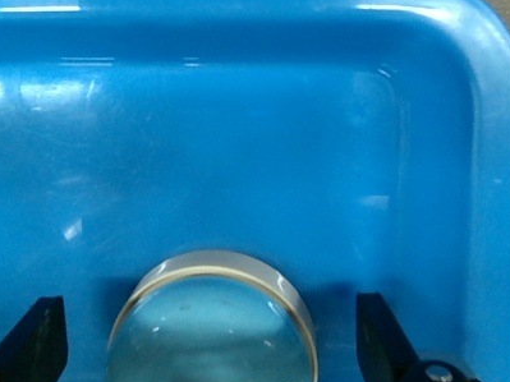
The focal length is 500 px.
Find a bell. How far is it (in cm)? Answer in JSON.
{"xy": [212, 336], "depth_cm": 12.9}
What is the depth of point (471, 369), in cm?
12.6
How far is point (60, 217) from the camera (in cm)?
16.1
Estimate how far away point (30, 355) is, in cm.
12.4
